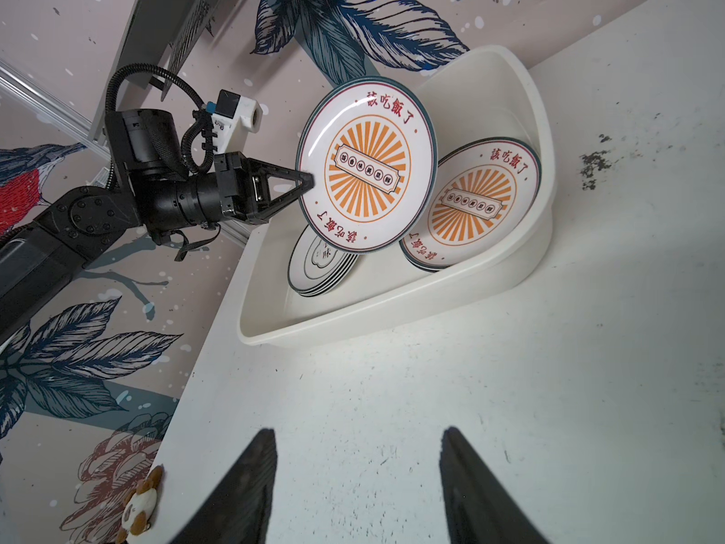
Query: Give me the direct distance from the spot at (659, 443) to the spot at (590, 186). Answer in centimeters.
Result: 21 centimetres
Query: Give the depth of the spot at (70, 528) relative to the camera. Answer in centimeters.
Result: 59 centimetres
Query: what's the real distance the spot at (70, 528) to the spot at (184, 184)
Answer in centimeters.
Result: 71 centimetres
Query: Depth reading at the spot at (590, 186), in centimeters?
Result: 30 centimetres
